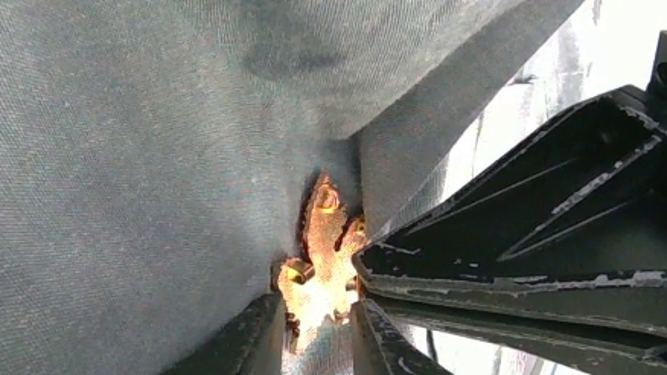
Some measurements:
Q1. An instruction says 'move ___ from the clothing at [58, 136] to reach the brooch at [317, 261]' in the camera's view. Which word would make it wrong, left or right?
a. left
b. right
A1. a

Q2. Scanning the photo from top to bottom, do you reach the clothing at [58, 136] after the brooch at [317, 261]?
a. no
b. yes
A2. a

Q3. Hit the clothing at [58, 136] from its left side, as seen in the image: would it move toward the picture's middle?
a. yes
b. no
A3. a

